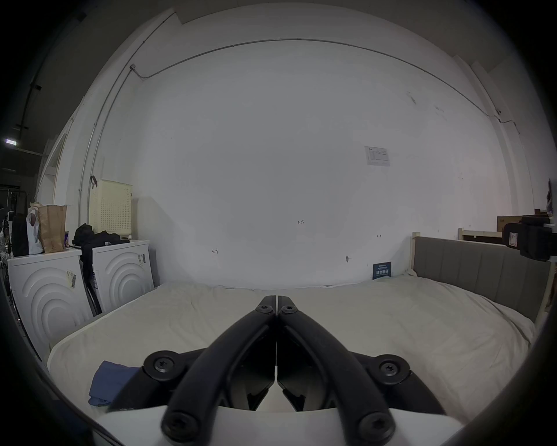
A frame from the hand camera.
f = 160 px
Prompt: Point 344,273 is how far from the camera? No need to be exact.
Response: I'd estimate 113 cm.

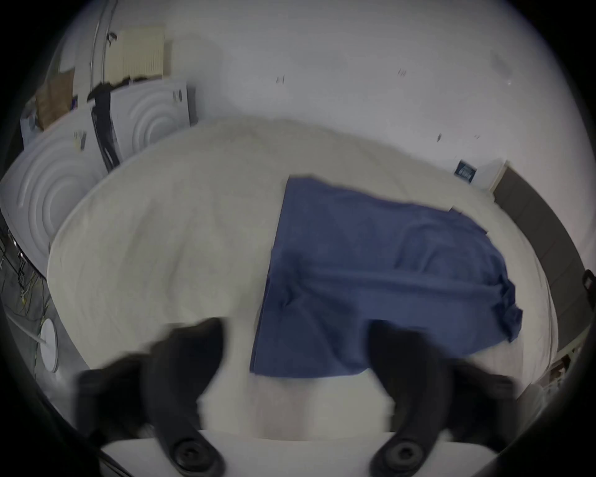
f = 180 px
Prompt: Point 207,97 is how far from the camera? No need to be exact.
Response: I'd estimate 83 cm.

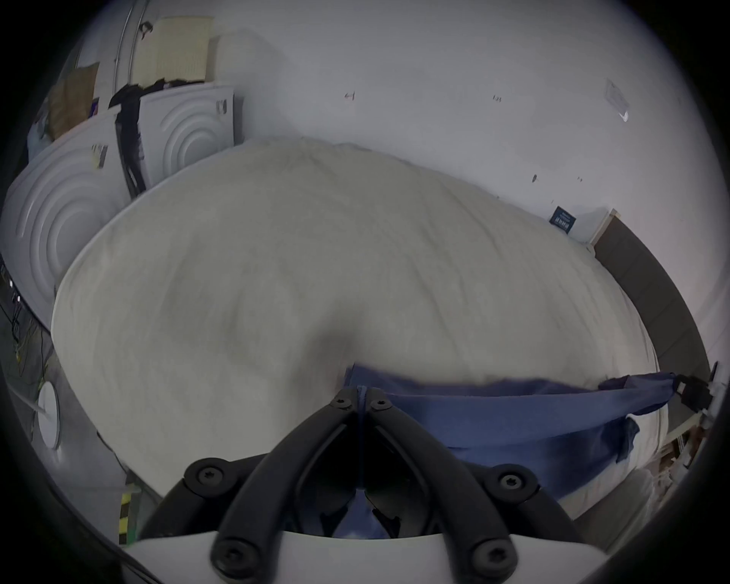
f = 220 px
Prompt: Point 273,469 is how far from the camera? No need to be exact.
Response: I'd estimate 4 cm.

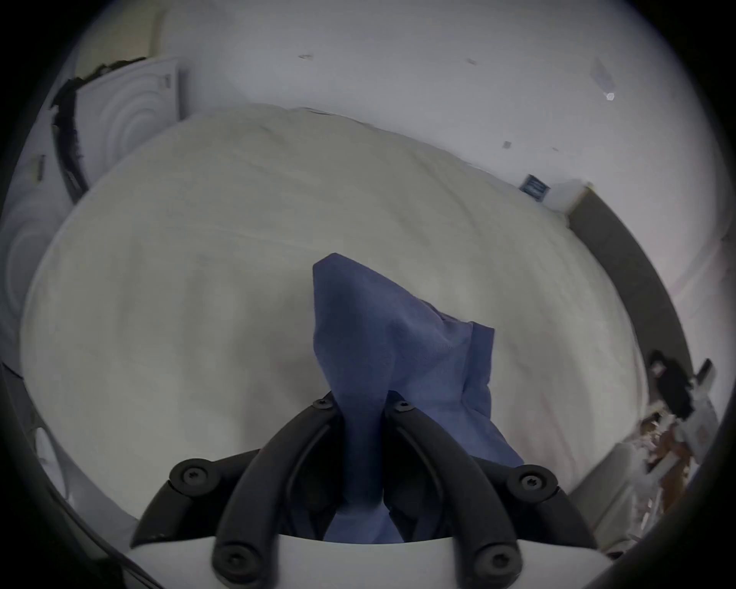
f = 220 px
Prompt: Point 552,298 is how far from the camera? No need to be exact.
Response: I'd estimate 38 cm.

